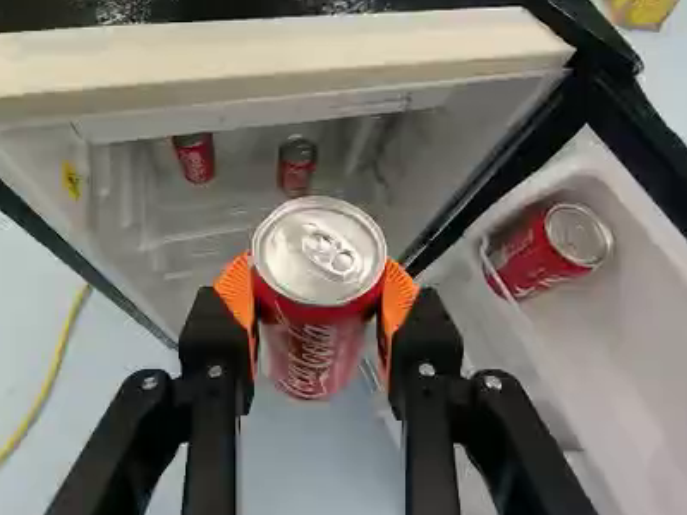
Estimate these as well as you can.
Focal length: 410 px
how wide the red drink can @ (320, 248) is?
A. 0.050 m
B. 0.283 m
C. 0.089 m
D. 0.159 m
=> A.
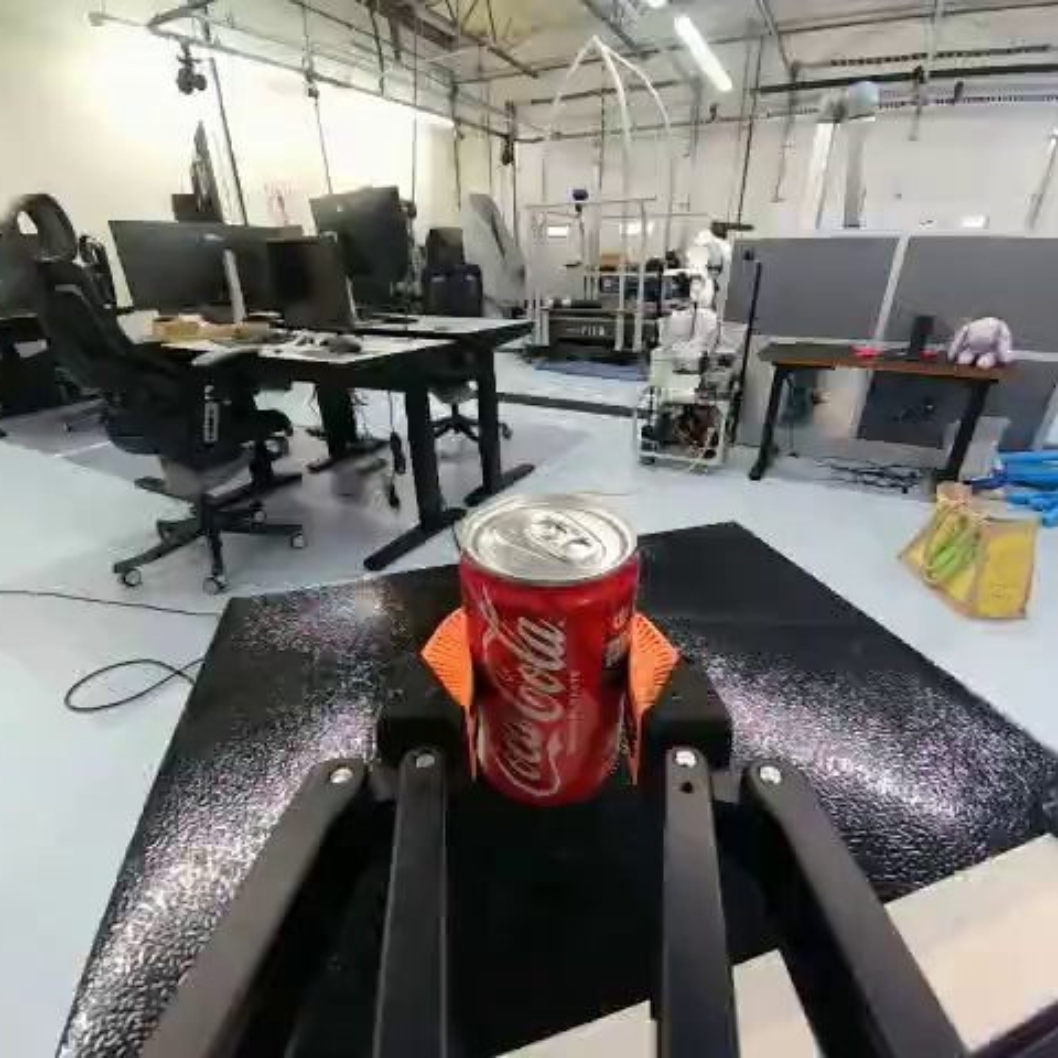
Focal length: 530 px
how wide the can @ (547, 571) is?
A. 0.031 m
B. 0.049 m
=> B.
